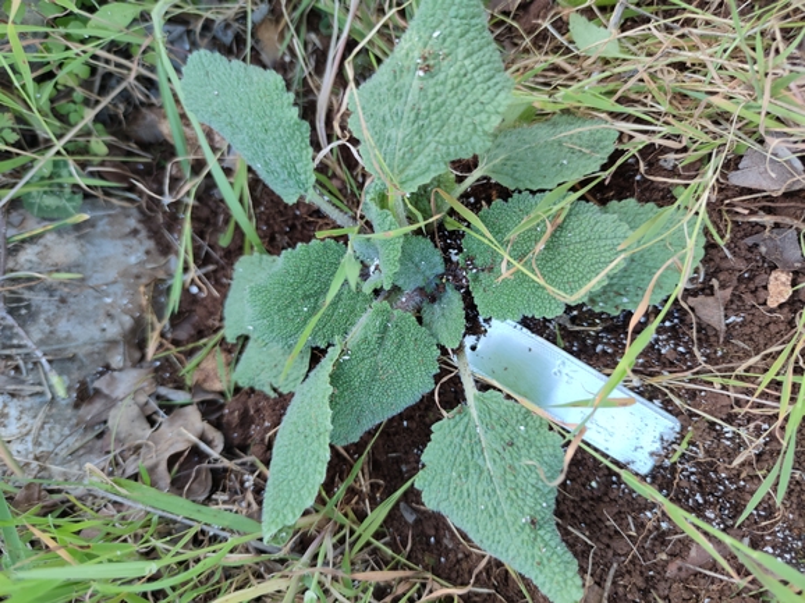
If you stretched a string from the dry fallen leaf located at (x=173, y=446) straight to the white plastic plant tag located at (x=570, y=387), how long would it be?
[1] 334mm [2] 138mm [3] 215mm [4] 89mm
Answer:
3
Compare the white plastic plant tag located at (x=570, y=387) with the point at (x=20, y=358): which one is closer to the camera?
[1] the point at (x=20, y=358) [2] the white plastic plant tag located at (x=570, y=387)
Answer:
2
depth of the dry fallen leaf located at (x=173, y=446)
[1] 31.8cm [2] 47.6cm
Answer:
2
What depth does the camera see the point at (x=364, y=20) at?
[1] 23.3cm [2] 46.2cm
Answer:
2
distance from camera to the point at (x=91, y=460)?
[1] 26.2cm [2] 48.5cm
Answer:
2
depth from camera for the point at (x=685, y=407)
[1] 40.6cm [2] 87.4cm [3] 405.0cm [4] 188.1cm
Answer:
1
